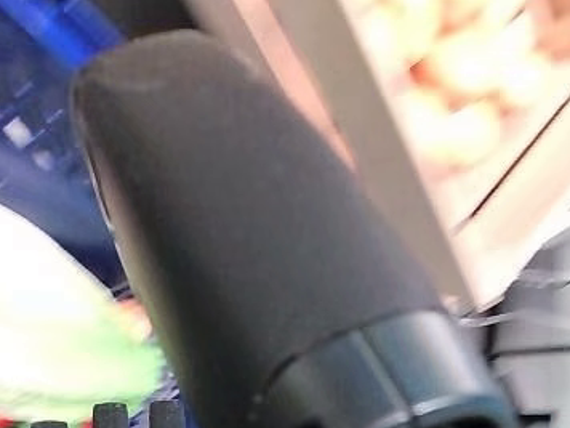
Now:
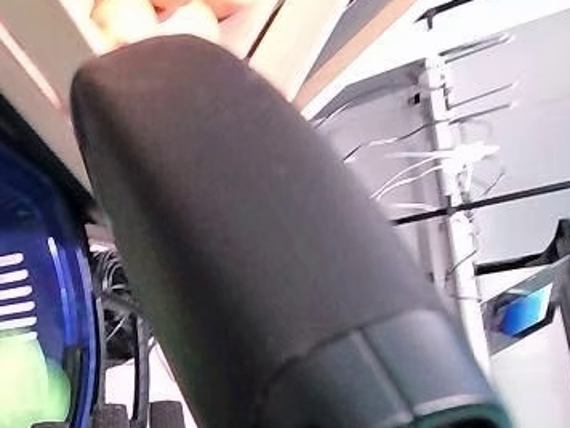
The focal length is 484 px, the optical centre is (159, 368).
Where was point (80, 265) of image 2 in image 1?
hidden
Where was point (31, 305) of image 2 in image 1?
hidden
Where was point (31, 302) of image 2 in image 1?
hidden
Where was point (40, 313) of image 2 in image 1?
hidden
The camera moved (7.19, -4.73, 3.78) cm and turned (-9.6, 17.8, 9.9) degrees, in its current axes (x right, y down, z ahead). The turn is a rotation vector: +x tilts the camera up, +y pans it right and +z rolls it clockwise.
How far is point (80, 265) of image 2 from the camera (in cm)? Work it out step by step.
Match in image 1: hidden, so can't triangulate
Depth ≈ 42.8 cm
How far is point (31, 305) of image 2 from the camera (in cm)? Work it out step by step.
Match in image 1: hidden, so can't triangulate
Depth ≈ 43.5 cm
